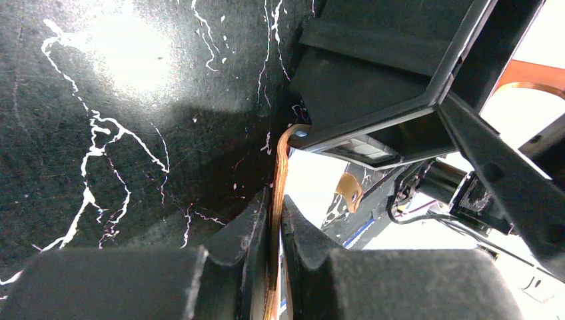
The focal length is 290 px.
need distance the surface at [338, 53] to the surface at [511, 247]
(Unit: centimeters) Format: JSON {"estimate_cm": 73.6}
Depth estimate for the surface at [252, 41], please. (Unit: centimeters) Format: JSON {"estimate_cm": 13.4}
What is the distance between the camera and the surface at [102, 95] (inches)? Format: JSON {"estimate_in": 3.9}
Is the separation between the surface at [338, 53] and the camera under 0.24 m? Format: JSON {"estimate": true}
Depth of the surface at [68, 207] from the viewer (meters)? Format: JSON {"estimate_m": 0.107}
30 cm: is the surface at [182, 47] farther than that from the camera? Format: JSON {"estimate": false}
